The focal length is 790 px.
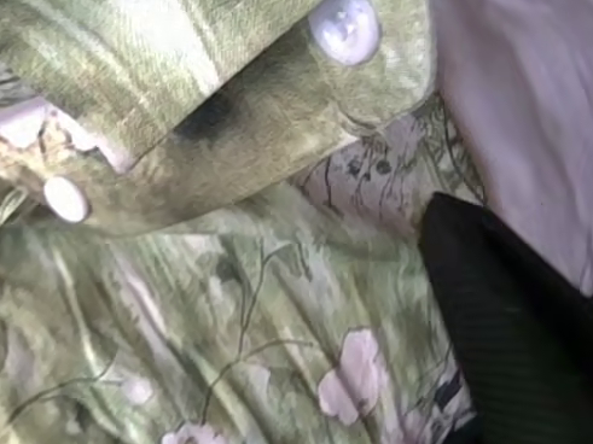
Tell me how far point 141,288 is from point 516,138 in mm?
239

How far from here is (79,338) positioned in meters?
0.31

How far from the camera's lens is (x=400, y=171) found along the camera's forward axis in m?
0.42

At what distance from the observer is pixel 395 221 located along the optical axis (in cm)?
41.4

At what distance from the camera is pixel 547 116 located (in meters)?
0.49

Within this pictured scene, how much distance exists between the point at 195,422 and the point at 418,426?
5.33 inches

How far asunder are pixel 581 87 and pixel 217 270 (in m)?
0.26

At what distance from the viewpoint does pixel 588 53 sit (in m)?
0.51

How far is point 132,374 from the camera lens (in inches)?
12.74

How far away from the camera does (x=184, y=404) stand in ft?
1.10

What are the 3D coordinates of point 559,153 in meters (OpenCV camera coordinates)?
(0.142, -0.037, 0.489)

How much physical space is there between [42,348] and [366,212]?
176 millimetres

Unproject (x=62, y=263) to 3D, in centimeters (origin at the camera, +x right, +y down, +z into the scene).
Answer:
(-9.8, 1.7, 31.7)

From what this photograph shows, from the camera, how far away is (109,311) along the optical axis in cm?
32.5

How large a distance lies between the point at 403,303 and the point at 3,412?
0.685 feet

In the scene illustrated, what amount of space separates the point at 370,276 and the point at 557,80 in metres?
0.18

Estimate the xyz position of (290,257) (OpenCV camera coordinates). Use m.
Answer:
(-0.005, 0.017, 0.380)

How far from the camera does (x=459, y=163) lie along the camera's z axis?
438mm
